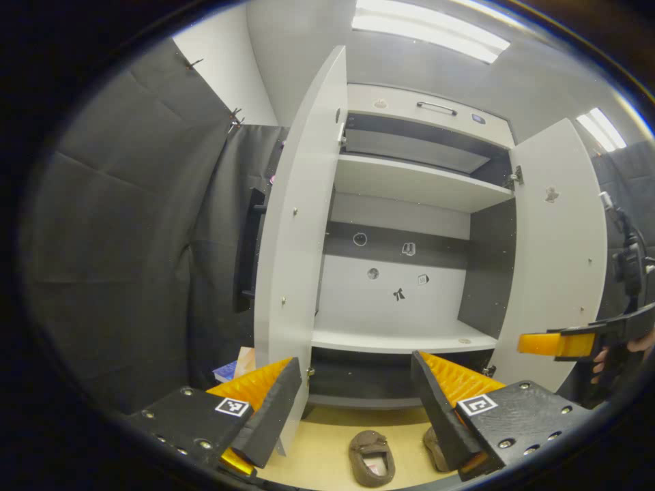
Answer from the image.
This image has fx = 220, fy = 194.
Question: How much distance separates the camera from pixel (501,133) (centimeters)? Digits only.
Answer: 42.6

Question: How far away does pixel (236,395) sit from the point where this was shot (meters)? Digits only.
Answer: 0.084

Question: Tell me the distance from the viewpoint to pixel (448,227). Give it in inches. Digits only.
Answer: 26.0

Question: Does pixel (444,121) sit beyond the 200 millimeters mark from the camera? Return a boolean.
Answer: true

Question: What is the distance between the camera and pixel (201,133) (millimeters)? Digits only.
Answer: 947

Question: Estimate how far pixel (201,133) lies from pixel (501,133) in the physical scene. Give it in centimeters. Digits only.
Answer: 142.0

